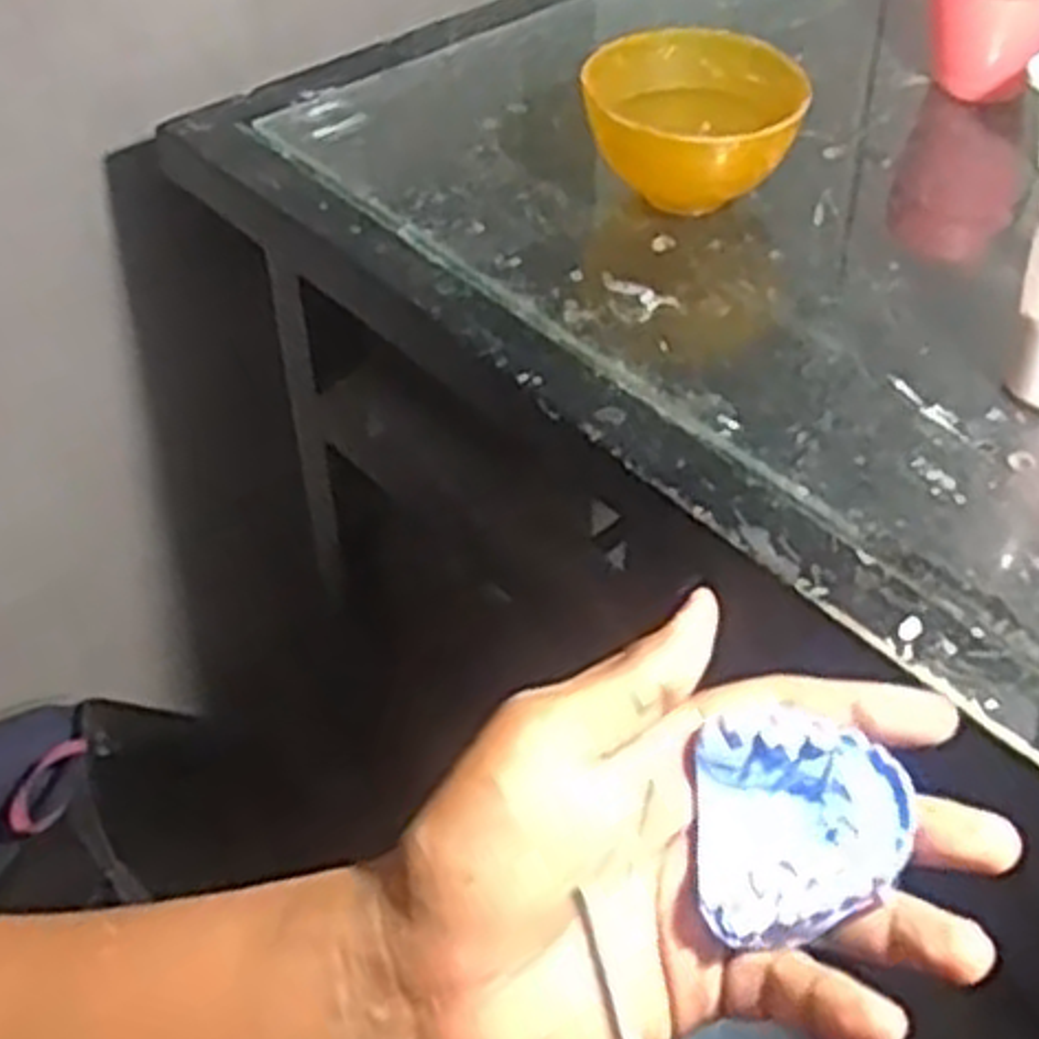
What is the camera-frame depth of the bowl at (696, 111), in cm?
68.9
